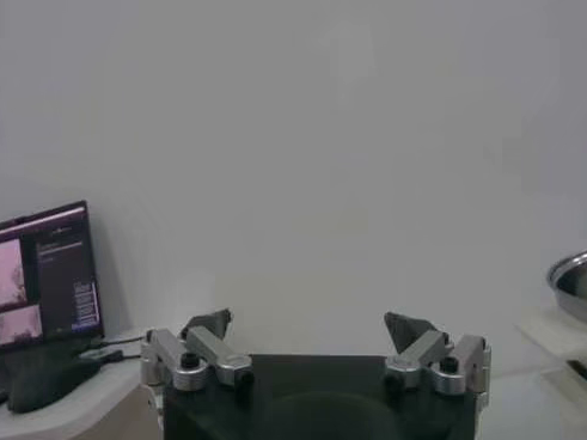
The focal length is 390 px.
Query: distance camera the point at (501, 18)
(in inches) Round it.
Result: 23 in
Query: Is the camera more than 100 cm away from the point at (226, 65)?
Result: no
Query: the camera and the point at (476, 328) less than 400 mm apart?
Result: no
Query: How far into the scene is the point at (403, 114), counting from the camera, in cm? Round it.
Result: 63 cm
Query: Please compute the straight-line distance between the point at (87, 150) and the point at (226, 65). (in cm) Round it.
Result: 30 cm
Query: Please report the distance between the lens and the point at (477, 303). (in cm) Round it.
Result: 63 cm
